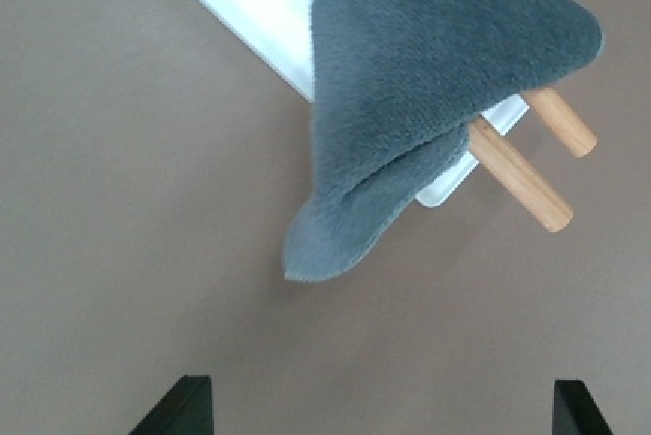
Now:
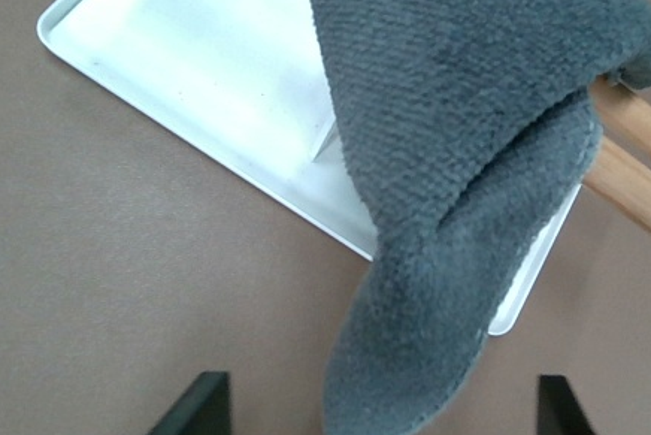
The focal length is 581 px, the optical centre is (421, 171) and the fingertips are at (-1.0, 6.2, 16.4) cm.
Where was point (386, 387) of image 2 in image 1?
[312, 257]
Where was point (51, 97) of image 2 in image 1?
out of view
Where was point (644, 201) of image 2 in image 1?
[506, 176]
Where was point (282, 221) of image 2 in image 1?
[288, 95]
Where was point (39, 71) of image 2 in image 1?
out of view
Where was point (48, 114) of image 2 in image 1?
out of view
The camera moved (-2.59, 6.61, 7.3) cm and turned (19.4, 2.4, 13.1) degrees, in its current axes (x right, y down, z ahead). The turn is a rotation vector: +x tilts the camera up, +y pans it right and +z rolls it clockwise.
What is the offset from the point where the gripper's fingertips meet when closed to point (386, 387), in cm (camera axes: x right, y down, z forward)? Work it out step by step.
In image 1: (312, 257)
Lens distortion: small
Without the rotation = (312, 257) rotated by (-19.4, -2.4, -13.1) degrees = (321, 508)
Parallax in y = 508 - 387 = 121 px
Pixels from centre = 508 - 171 = 337 px
Depth = (focal length * move down - pixels from centre * move ahead) / parallax = (581 * 6.61 - 337 * 7.3) / 121 = (3840.41 - 2460.1) / 121 = 1380.31 / 121 = 11.4 cm
Right of the camera = (x - centre x) * depth / focal length = (386 - 421) * 11.4 / 581 = -0.7 cm
Down from the camera = (y - centre y) * depth / focal length = (387 - 171) * 11.4 / 581 = 4.2 cm
Offset = (right, down, depth) - fingertips = (-0.7, 4.2, 11.4) - (-1.0, 6.2, 16.4) = (0.3, -2.0, -5.0) cm
If I closed now, would that point be between the fingertips? no
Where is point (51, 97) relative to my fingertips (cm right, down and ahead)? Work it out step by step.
In image 1: out of view, so can't triangulate
Estimated depth: about 23.2 cm
Right of the camera: about -15.0 cm
Down from the camera: about -3.0 cm
Offset = (right, down, depth) - fingertips = (-15.0, -3.0, 23.2) - (-1.0, 6.2, 16.4) = (-14.0, -9.2, 6.8) cm
If I closed now, would that point be between the fingertips? no
